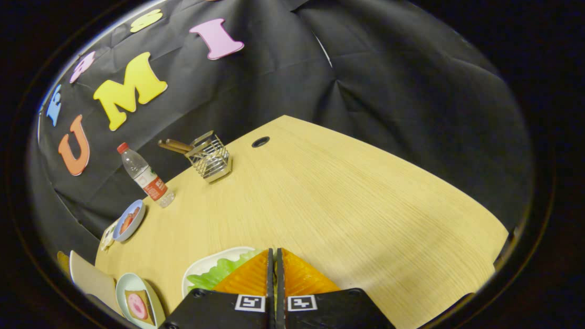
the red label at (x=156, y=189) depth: 34 cm
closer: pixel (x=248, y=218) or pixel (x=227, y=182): pixel (x=248, y=218)
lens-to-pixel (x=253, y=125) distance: 74 cm
